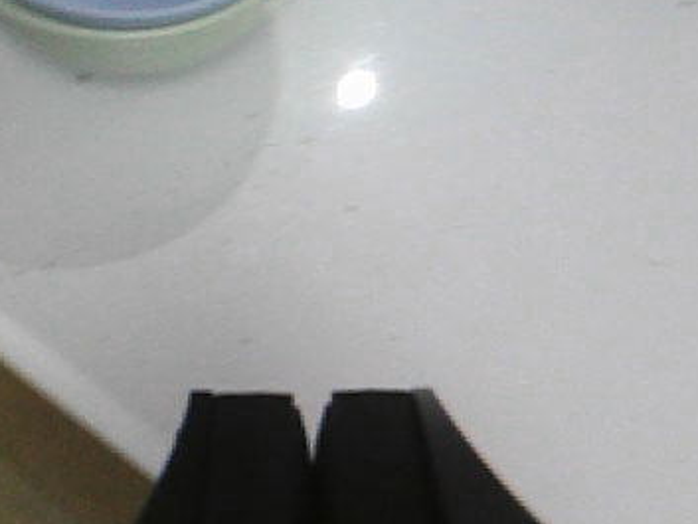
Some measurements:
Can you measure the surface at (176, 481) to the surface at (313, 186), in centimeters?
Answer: I get 26.5 centimeters.
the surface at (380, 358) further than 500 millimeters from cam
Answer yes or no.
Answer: No
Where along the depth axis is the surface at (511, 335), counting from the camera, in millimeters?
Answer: Roughly 342 millimeters.
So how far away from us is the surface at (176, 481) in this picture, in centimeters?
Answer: 9.4 centimeters, roughly.
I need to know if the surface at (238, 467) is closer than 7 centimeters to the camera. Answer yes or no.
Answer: No
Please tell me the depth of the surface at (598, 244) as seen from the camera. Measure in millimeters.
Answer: About 361 millimeters.
